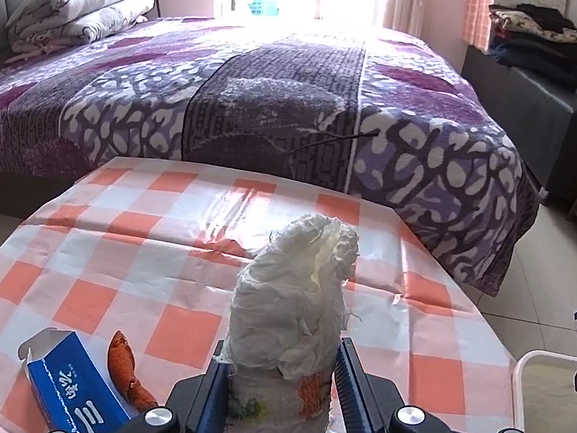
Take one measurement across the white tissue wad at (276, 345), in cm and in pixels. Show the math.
Physical span ≈ 3.3 cm
Opposite edges: (227, 337), (335, 356)
Span in pixels = sqrt((335 - 227)^2 + (356 - 337)^2) = 110 px
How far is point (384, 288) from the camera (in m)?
0.341
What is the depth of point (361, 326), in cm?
30.6
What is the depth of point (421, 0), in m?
1.592
